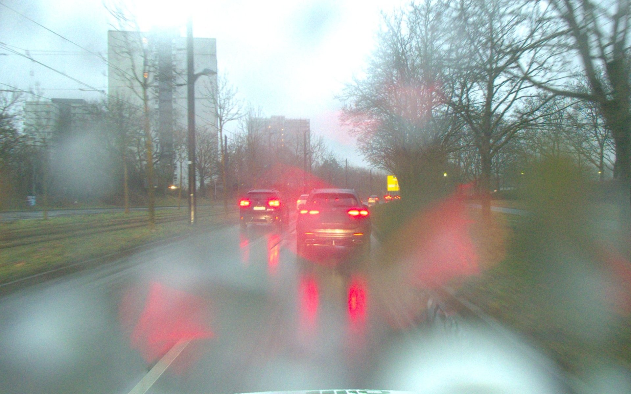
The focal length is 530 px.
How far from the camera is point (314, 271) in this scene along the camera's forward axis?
12.2m

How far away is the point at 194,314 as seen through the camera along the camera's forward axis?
675 cm

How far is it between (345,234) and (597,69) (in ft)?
19.8

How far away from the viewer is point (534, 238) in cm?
1471

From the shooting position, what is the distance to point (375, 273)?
40.1 feet

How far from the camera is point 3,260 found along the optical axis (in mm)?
10801

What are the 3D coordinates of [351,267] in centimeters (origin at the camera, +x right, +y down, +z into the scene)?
(71, 162, 1224)

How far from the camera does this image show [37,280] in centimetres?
852

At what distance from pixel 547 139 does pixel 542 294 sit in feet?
58.0

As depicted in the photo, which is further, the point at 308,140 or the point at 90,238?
the point at 90,238

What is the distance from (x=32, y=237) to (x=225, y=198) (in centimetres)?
1166

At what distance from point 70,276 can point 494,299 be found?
7.29 meters

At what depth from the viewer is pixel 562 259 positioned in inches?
397

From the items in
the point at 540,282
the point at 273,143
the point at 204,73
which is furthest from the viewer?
the point at 273,143

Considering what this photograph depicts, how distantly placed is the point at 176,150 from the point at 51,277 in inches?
1633

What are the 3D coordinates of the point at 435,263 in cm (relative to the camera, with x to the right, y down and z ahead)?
(229, 132, 1059)

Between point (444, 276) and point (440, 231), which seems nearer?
point (444, 276)

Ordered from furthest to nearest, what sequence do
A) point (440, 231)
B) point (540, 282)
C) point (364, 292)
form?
1. point (440, 231)
2. point (364, 292)
3. point (540, 282)

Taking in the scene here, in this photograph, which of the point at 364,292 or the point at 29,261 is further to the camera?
the point at 364,292

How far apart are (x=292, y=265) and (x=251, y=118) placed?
26262 mm

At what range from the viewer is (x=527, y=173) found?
68715 mm

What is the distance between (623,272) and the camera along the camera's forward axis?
8323 mm

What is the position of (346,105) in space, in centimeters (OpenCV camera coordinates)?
(147, -479, 3006)
